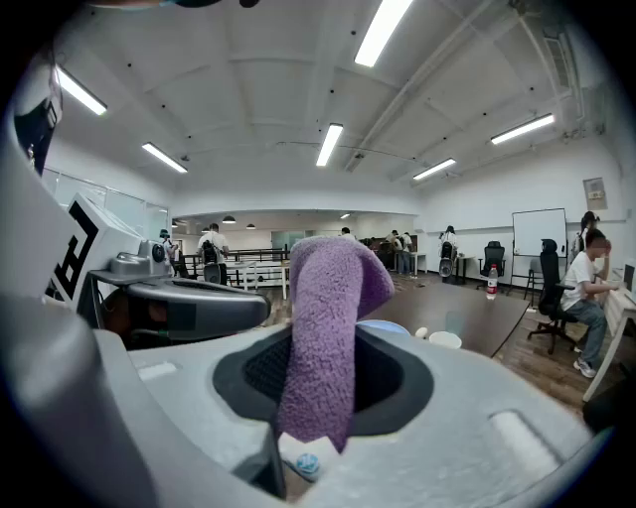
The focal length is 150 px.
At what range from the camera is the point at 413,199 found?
17.120ft

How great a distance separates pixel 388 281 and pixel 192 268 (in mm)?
5164

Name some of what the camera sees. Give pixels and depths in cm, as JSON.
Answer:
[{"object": "purple cloth", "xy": [323, 327], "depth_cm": 7.9}]

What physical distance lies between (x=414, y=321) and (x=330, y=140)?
9.603 ft

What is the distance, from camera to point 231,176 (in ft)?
12.402

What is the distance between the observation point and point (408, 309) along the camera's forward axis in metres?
0.774

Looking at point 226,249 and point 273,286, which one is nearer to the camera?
point 226,249

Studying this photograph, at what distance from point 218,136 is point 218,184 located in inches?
57.33

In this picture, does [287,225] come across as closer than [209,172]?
No

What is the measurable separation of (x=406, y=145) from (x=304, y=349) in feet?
15.584

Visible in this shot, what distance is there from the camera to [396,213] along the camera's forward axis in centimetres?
514.7

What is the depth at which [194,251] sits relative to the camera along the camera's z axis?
184.62 inches

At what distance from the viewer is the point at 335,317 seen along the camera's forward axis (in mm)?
82

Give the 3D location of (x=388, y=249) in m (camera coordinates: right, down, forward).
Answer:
(1.159, -0.011, 2.448)

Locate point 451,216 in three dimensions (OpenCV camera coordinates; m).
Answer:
(4.353, -1.111, 3.999)

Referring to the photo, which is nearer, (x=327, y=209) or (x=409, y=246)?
(x=327, y=209)

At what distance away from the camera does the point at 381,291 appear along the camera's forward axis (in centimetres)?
10.3

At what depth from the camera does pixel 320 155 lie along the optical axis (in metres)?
2.855
